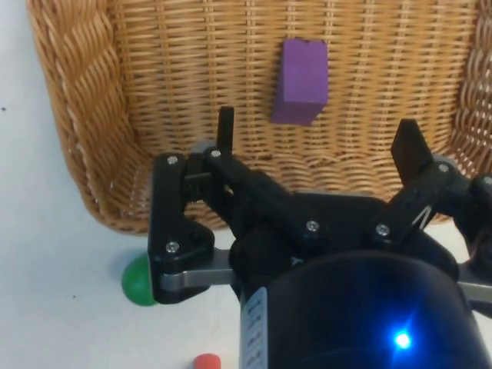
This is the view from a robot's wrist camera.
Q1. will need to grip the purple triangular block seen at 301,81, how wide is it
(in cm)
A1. 3.2 centimeters

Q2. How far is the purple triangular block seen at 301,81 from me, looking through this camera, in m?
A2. 0.298 meters

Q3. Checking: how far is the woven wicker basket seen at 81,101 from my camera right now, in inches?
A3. 10.5 inches

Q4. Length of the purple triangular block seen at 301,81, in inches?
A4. 2.2 inches

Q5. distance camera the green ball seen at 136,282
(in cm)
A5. 37.9 centimeters

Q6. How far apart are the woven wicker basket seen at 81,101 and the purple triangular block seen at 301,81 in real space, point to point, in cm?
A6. 13.4 centimeters

